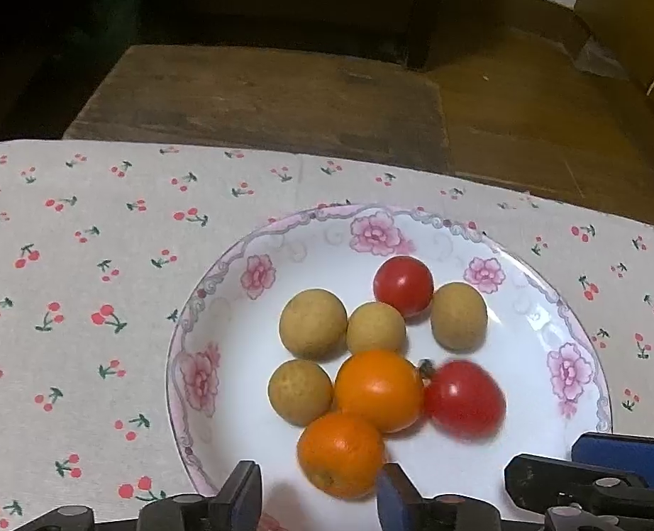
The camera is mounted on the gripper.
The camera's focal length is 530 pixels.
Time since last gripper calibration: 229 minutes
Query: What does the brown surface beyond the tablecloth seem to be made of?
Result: Wood
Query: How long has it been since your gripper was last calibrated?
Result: It has been 229 minutes since my gripper was last calibrated.
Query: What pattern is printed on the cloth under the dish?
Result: The cloth has a pattern of small red cherries with green leaves.
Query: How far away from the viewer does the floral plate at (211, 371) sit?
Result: roughly 205 millimeters
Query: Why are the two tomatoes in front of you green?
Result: They aren't green; they're red.
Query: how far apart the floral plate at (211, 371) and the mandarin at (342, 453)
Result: roughly 64 millimeters
